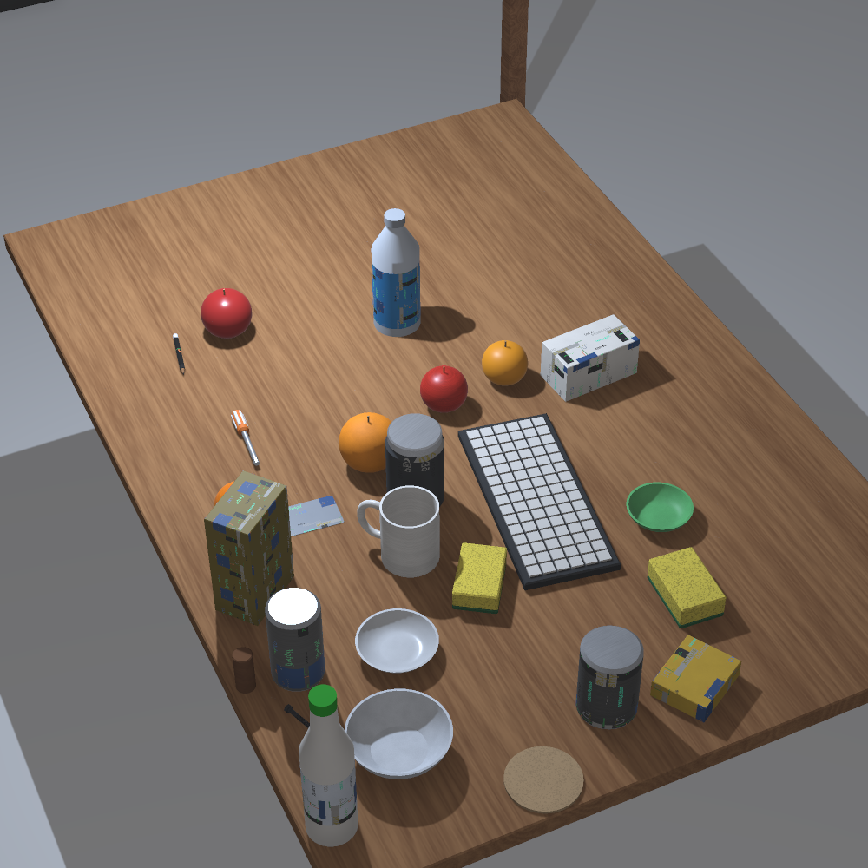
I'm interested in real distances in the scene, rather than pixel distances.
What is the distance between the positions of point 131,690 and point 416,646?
3.353 ft

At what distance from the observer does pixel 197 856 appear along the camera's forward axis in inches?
115.14

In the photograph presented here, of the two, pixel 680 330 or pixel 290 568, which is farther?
pixel 680 330

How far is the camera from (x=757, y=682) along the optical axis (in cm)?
225.4

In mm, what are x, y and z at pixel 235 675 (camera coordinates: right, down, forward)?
(-239, 291, 2229)

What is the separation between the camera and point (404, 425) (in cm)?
241.1

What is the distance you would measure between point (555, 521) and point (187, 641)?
1039 mm

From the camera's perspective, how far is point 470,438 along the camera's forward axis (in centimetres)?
254.9

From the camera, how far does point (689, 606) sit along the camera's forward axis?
229.9 cm

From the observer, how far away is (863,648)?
2.293m

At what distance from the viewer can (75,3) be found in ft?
15.920

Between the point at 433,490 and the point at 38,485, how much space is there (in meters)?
1.335

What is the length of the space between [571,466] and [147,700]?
1.016 meters

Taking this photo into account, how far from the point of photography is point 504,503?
2.457 meters

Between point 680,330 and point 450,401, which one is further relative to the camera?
point 680,330

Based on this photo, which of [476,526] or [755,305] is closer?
[476,526]

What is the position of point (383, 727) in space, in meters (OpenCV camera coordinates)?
(-0.060, 0.349, 2.200)

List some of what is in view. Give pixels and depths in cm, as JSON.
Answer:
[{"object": "bowl", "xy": [399, 733], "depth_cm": 219.6}, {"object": "bottle", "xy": [327, 772], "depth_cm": 199.1}]
